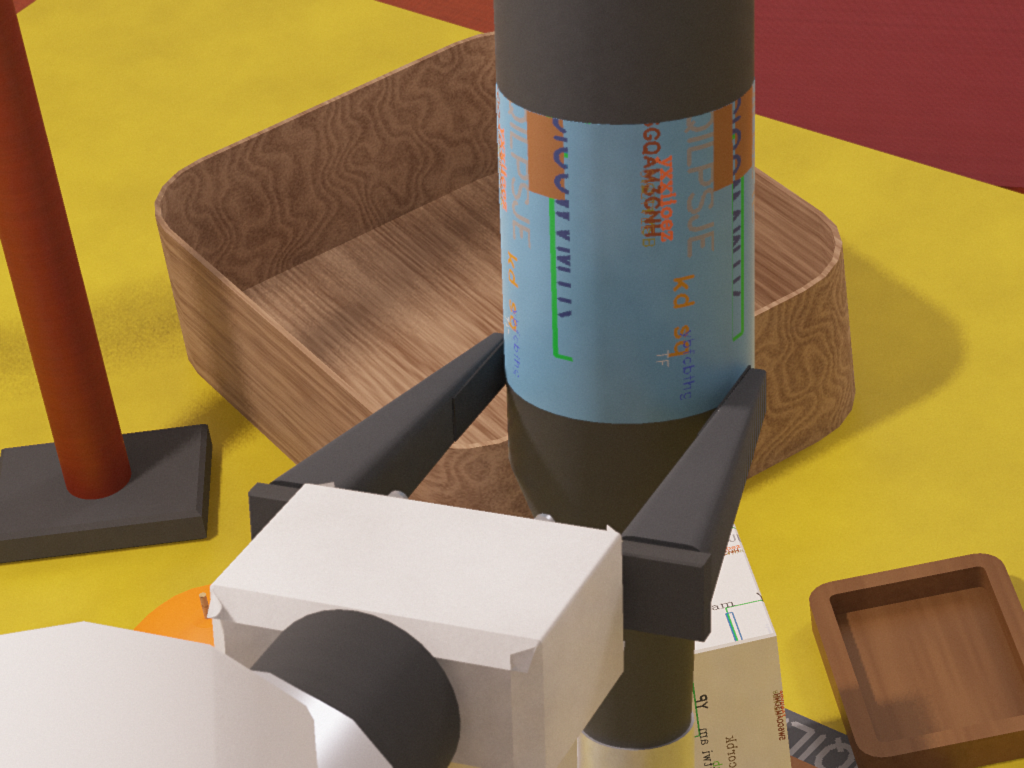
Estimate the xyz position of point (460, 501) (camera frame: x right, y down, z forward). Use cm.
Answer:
(-1.9, 4.4, 129.5)

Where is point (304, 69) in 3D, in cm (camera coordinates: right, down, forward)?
(-9.8, -14.9, 164.8)

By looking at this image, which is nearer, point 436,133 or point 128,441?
point 128,441

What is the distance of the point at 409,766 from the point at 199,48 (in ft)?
3.397

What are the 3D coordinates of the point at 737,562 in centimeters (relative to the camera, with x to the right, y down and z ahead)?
(7.5, 5.9, 116.1)

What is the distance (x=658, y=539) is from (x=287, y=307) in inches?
29.88

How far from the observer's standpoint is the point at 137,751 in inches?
23.37

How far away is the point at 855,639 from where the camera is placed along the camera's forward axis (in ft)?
4.176

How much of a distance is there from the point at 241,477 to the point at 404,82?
20.3 centimetres

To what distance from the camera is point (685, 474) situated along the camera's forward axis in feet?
2.535

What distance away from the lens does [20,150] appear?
128.2cm

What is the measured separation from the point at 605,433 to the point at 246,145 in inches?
26.51

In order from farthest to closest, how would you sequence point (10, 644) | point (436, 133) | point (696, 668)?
point (436, 133) > point (696, 668) > point (10, 644)

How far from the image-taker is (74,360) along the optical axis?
52.74 inches

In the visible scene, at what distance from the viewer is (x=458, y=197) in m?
1.538

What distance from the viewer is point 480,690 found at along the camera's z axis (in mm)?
697

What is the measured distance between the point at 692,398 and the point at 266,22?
904mm

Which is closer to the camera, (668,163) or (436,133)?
(668,163)

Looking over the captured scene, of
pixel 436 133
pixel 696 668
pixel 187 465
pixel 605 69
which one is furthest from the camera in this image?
pixel 436 133

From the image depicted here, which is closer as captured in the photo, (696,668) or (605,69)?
(605,69)

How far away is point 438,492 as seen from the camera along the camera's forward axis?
1.296 m

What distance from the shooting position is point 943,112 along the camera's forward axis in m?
3.027

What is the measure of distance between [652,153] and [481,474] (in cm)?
51.0
